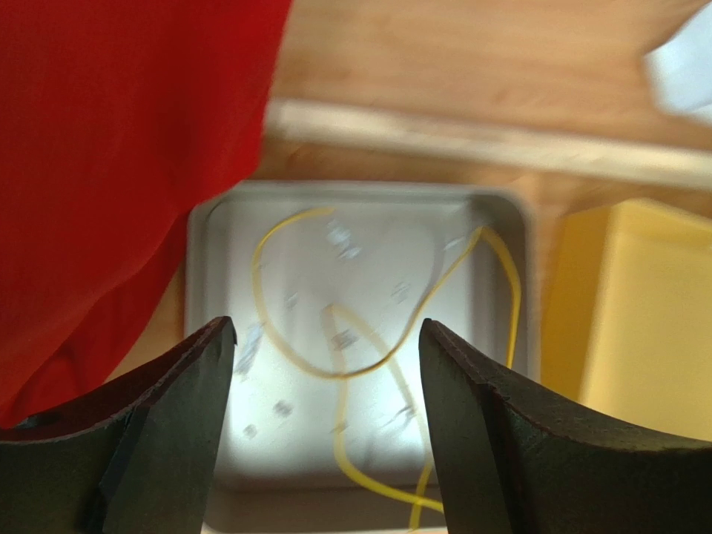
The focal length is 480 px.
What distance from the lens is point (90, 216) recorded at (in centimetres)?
13.5

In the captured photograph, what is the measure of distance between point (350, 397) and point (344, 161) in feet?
0.49

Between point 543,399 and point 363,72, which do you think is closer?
point 543,399

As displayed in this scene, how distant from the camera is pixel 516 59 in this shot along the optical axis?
1.065ft

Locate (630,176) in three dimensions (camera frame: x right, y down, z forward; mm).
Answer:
(169, -56, 307)

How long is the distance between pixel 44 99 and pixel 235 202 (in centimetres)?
19.3

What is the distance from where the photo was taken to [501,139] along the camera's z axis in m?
0.28

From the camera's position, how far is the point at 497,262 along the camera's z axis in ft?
1.02

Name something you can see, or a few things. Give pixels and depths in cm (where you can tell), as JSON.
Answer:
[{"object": "grey tray", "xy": [360, 191], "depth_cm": 26.8}, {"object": "yellow cable", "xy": [258, 278]}]

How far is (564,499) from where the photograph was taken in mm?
59

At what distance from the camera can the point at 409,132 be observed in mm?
268

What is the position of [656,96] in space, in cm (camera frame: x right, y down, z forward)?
(20.4, -11.6, 33.7)

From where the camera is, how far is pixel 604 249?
10.76 inches

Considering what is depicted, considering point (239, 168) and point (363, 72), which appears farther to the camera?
point (363, 72)

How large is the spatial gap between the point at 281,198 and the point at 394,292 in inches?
3.64

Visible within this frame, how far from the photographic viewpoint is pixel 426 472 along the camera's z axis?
31.1 cm

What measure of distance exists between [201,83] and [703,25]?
346 millimetres

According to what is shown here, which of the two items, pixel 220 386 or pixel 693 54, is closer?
pixel 220 386
